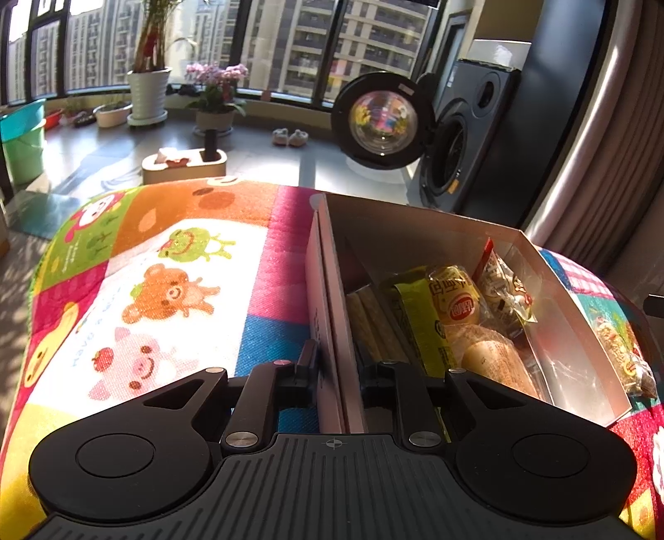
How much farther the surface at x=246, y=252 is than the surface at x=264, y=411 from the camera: 0.6 feet.
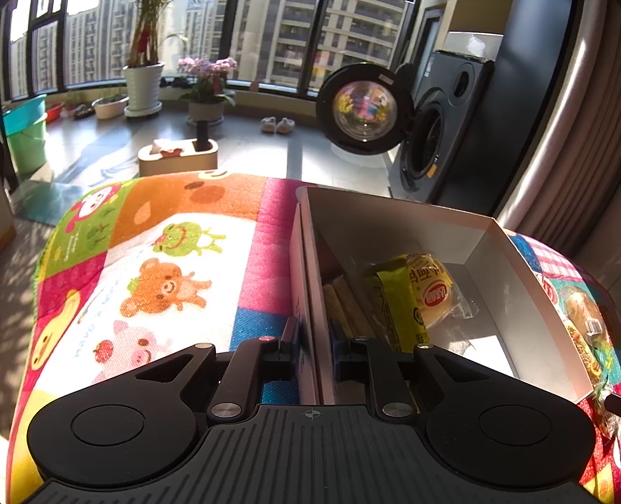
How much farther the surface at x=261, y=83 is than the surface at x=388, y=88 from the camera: 2.5 feet.
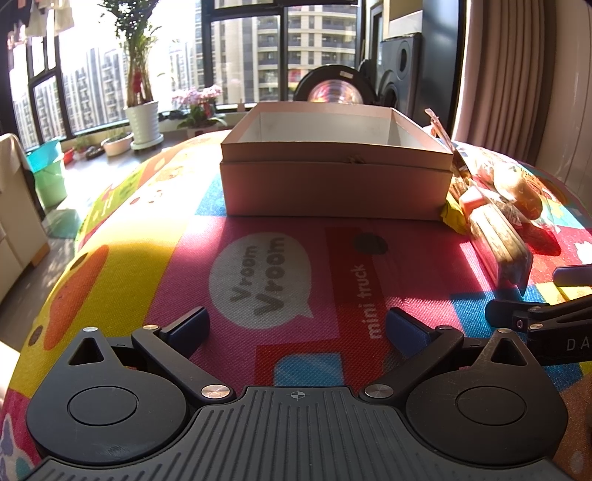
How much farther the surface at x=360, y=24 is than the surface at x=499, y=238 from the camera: 5.0 feet.
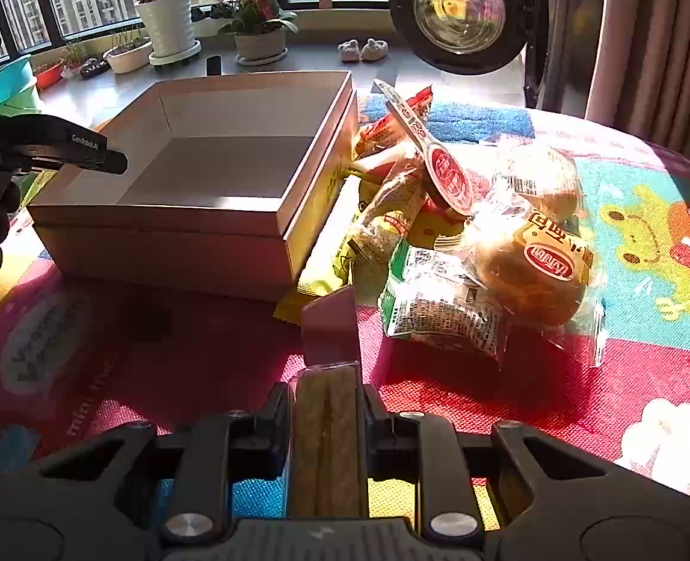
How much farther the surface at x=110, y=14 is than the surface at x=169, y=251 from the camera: 7.2 feet.
